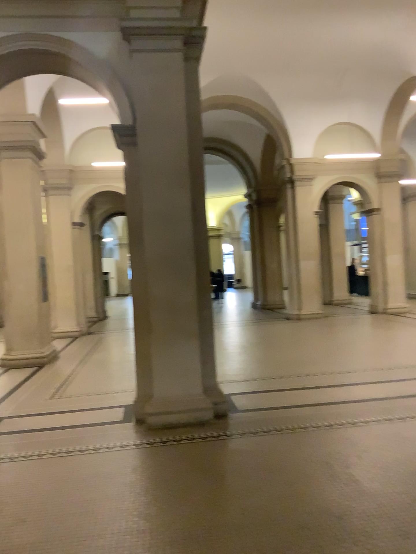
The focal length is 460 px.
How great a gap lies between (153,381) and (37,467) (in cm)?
142

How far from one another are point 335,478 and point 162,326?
2.28 m

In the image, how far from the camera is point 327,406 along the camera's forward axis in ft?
16.0

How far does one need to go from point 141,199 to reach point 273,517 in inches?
126

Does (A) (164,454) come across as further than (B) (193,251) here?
No

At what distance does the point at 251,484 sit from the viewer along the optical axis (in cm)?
332

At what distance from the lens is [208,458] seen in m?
3.81

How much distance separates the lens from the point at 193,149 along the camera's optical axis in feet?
16.0

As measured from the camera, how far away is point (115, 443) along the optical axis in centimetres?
427

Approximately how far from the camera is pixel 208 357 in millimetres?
4934

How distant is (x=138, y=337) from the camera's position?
16.2 ft

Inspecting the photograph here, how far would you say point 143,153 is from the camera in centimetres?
485

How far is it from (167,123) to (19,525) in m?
3.82

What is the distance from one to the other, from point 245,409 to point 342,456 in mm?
1450

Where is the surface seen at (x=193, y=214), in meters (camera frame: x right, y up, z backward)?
(-0.15, 0.60, -4.83)

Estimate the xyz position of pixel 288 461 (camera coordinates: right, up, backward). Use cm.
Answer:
(65, -152, -367)

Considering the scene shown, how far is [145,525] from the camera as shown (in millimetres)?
2893

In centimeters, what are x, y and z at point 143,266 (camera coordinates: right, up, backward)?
(-68, 5, -487)

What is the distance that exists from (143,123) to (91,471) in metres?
3.40
